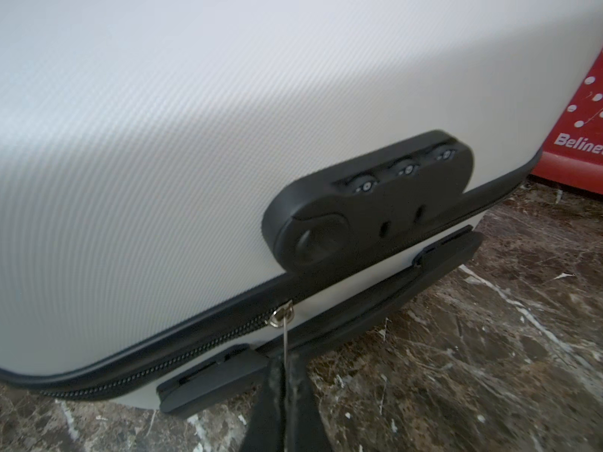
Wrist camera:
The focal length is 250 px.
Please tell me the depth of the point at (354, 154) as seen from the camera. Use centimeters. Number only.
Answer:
8.0
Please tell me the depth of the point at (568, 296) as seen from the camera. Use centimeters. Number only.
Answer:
23.1
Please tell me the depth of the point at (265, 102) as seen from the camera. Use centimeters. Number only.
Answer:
6.1
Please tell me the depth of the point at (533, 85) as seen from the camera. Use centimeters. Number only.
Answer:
10.3
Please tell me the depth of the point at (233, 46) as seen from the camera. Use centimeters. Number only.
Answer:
6.0
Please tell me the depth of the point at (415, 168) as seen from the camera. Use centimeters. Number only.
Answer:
8.6
